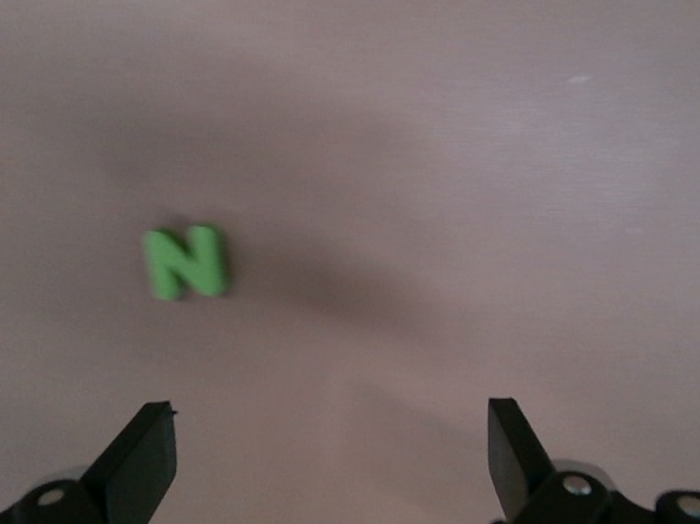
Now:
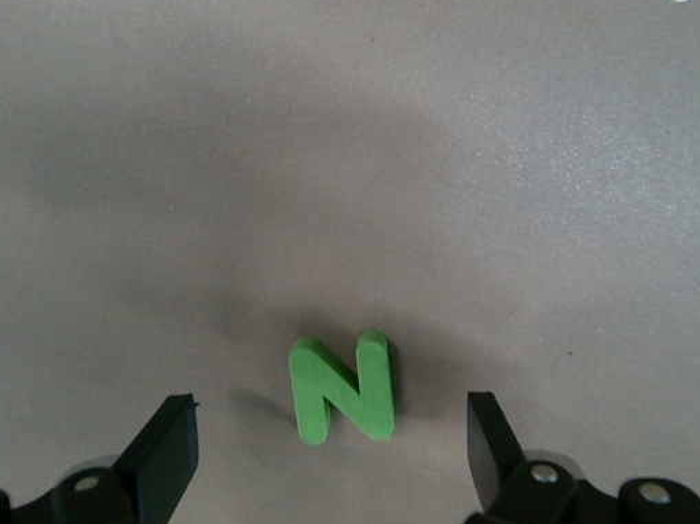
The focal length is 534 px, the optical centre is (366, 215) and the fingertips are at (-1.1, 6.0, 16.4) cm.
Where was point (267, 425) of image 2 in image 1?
[120, 277]
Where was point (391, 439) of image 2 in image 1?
[221, 297]
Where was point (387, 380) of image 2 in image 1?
[217, 256]
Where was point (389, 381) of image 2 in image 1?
[219, 257]
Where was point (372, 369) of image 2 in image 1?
[203, 245]
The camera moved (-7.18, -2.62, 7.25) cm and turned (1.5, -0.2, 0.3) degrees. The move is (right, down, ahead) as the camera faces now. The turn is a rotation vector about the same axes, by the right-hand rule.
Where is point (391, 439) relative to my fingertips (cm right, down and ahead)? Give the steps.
In image 1: (221, 297)
Lens distortion: small
Without the rotation = (221, 297) rotated by (-1.5, 0.2, -0.3) degrees = (223, 312)
Parallax in x = 223 − 391 = -168 px
Pixels from centre = 223 − 366 = -143 px
Depth = (focal length × move right − pixels from centre × move ahead) ÷ parallax = (534 × (-7.18) − (-143) × 7.25) ÷ (-168) = (-3834.12 − (-1036.75)) ÷ (-168) = -2797.37 ÷ (-168) = 16.7 cm
Right of the camera = (x − centre x) × depth ÷ focal length = (391 − 366) × 16.7 ÷ 534 = 0.8 cm
Down from the camera = (y − centre y) × depth ÷ focal length = (439 − 215) × 16.7 ÷ 534 = 7.0 cm
From the fingertips = (right, down, depth) − fingertips = (0.8, 7.0, 16.7) − (-1.1, 6.0, 16.4) = (1.9, 1.0, 0.3) cm
Would closing now pinch that exact spot? maybe
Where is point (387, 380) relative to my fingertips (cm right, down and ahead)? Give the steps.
In image 1: (217, 256)
Lens distortion: small
Without the rotation = (217, 256) rotated by (-1.5, 0.2, -0.3) degrees = (219, 271)
Parallax in x = 219 − 387 = -168 px
Pixels from centre = 219 − 366 = -147 px
Depth = (focal length × move right − pixels from centre × move ahead) ÷ parallax = (534 × (-7.18) − (-147) × 7.25) ÷ (-168) = (-3834.12 − (-1065.75)) ÷ (-168) = -2768.37 ÷ (-168) = 16.5 cm
Right of the camera = (x − centre x) × depth ÷ focal length = (387 − 366) × 16.5 ÷ 534 = 0.6 cm
Down from the camera = (y − centre y) × depth ÷ focal length = (380 − 215) × 16.5 ÷ 534 = 5.1 cm
From the fingertips = (right, down, depth) − fingertips = (0.6, 5.1, 16.5) − (-1.1, 6.0, 16.4) = (1.7, -0.9, 0.1) cm
Would closing now pinch that exact spot? yes
